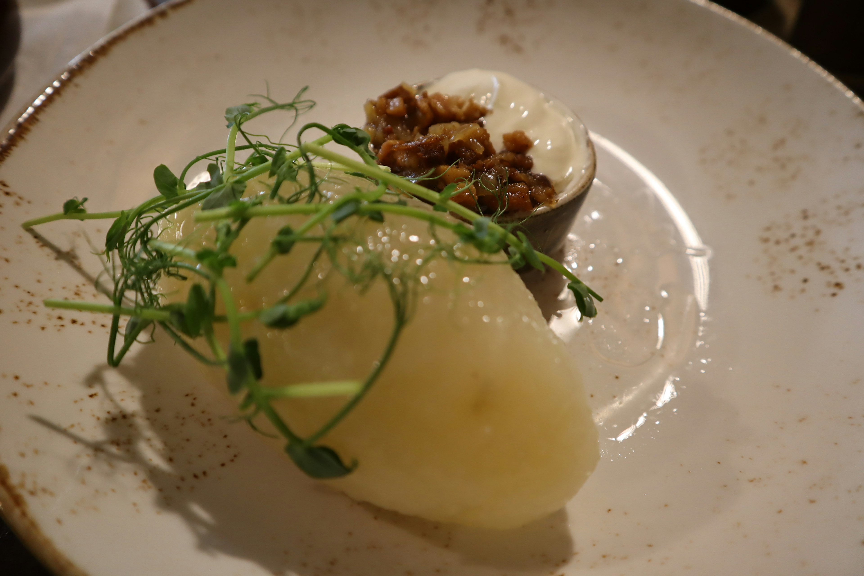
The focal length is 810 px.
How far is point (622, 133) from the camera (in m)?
0.274
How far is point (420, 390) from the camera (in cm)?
16.3
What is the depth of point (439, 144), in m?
0.210
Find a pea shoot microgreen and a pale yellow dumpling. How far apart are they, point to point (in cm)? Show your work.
Pea shoot microgreen: pixel (316, 226), depth ~ 17.0 cm
Pale yellow dumpling: pixel (438, 377), depth ~ 16.3 cm
Gap across the image ~ 4.0 cm
Depth gap = 17.0 - 16.3 = 0.7 cm
Distance = sqrt(gap across the image**2 + depth gap**2) = sqrt(4.0**2 + 0.7**2) = 4.1 cm
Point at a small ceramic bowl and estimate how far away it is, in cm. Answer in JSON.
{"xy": [565, 199], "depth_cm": 22.0}
